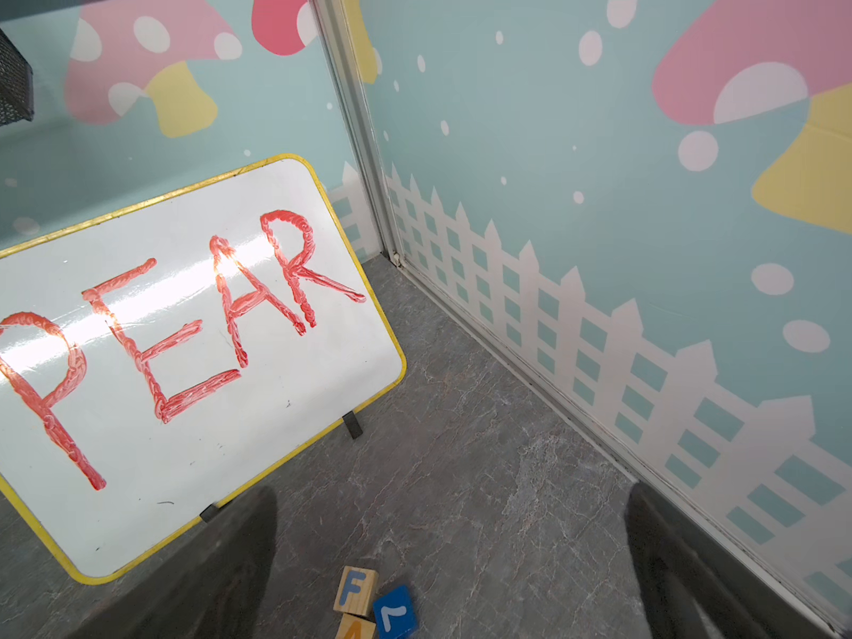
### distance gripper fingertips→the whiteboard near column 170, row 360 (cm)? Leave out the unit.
37.8

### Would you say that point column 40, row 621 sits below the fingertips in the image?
yes

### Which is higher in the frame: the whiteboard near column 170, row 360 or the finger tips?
the whiteboard near column 170, row 360

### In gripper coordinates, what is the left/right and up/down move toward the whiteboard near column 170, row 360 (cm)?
left 28.0 and down 11.1

